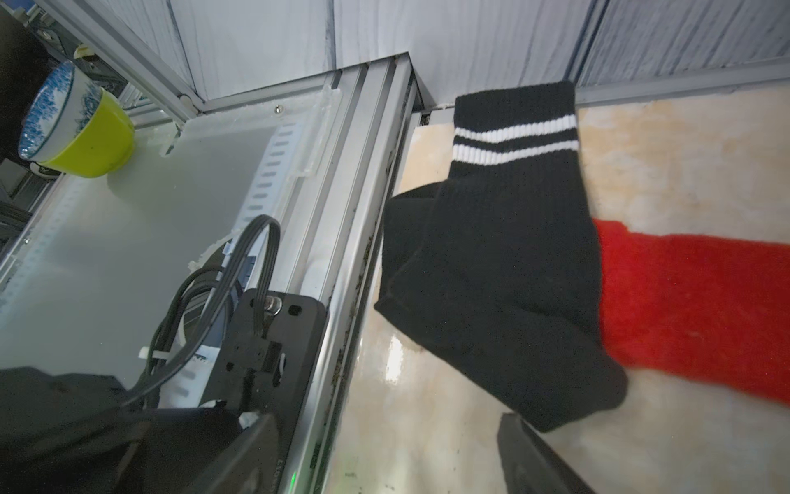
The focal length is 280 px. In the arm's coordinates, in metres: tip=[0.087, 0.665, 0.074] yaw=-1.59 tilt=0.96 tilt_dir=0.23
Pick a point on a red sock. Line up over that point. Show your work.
Red sock: at (695, 301)
Going straight down, the gripper lands at: (426, 417)
Gap right in the image ≈ 0.115 m
Gap up in the image ≈ 0.040 m
Image right, in the arm's axes = (cos(yaw), sin(yaw)) = (cos(-1.59), sin(-1.59)) = (-0.019, -1.000)
Image up, in the arm's axes = (-sin(yaw), cos(yaw)) = (1.000, -0.019)
Move = gap right × image right + gap up × image up = 0.115 × (-0.019, -1.000) + 0.040 × (1.000, -0.019) = (0.038, -0.116) m
New position = tip + move = (0.087, 0.665) + (0.038, -0.116) = (0.125, 0.549) m
Length of the move = √(0.038² + (-0.116)²) = 0.122 m
Lined up to begin with (within 0.02 m)? 0.122 ≥ 0.02, so no
